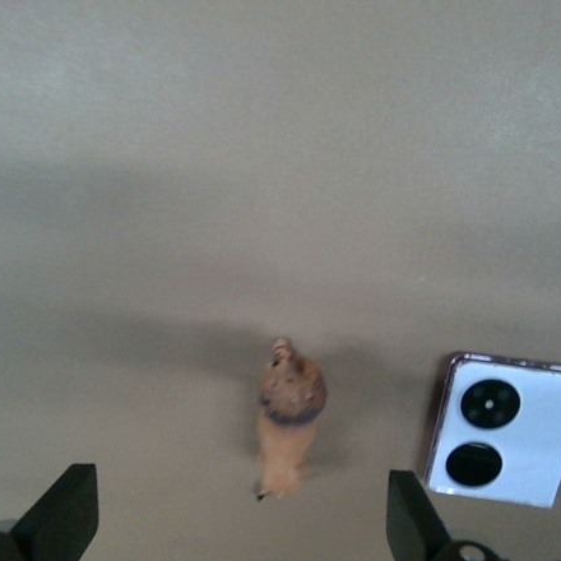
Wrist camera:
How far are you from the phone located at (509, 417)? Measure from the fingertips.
roughly 0.181 m
